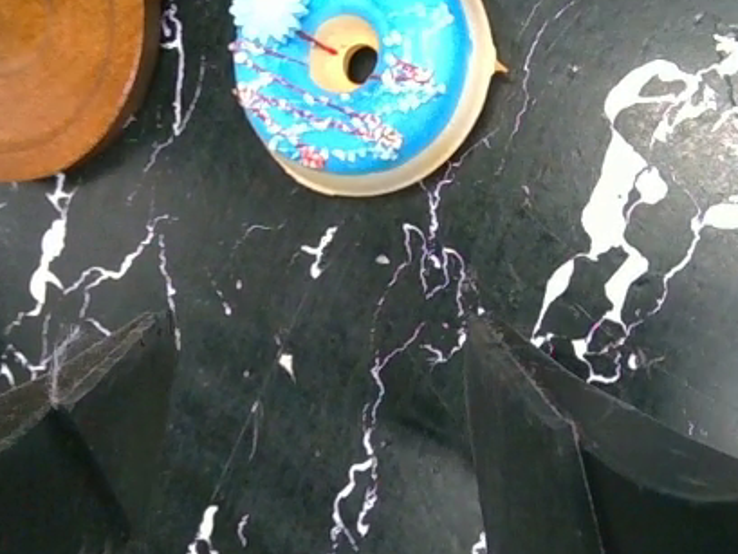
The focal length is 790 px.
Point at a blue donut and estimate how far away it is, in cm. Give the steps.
Position in the image: (356, 132)
Edge pixels: (235, 54), (473, 54)
Size in the image = 473 - 235 = 238 px
True size ~ 6.1 cm
Depth = focal length * true size / size in the image = 790 * 6.1 / 238 = 20.2 cm
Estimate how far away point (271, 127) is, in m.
0.200
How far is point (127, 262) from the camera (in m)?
0.257
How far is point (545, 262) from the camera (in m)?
0.205
